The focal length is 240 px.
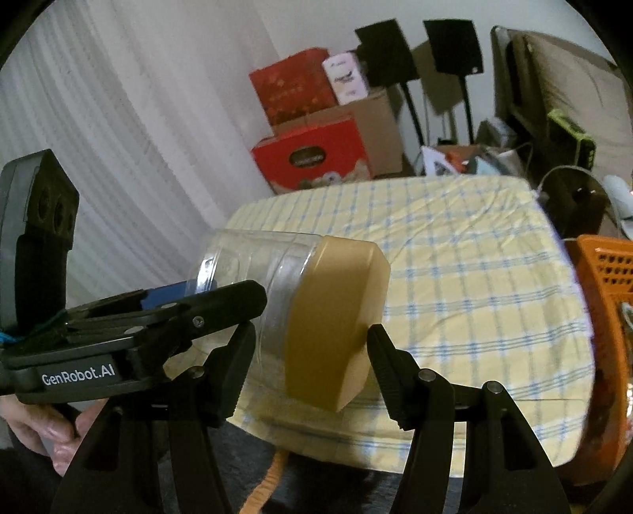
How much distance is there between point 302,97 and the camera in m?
0.606

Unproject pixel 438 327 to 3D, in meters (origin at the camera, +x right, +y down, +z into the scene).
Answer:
(0.118, 0.060, 0.196)

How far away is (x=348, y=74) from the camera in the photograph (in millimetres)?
547

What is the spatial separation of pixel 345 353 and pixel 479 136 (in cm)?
116.2

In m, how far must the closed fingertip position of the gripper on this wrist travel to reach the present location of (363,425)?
0.107

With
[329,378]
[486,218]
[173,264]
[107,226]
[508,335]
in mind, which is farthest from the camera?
[173,264]

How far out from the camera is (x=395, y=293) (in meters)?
0.241

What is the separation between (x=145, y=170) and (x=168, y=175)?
2.28 inches

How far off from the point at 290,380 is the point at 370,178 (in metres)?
0.684

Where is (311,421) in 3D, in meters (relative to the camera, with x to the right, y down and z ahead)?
(0.001, 0.137, 0.176)

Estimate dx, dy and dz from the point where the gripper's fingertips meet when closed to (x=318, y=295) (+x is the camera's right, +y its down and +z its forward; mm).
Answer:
(2, -22, -27)

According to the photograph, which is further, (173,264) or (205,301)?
(173,264)

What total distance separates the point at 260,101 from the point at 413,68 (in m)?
0.487

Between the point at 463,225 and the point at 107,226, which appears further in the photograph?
the point at 107,226

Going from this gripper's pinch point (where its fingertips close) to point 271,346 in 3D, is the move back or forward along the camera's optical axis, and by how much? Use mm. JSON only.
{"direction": "back", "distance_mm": 19}

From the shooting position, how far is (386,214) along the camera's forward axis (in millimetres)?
329

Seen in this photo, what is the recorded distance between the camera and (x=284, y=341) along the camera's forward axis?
10.7 centimetres

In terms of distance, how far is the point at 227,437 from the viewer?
19.0 centimetres

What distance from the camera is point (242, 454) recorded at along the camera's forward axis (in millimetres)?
175

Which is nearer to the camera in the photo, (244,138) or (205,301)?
(205,301)

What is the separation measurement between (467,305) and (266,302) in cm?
19.4

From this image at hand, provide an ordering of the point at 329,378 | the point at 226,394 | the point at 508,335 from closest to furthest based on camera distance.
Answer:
the point at 226,394 → the point at 329,378 → the point at 508,335

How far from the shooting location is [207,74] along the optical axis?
43.7cm

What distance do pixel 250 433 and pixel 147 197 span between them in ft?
1.642

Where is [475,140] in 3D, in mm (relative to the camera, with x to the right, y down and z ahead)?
(750, -549, 813)

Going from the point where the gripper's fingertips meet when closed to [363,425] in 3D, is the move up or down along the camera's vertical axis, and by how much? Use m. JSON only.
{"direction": "down", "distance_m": 0.095}

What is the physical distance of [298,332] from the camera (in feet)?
0.333
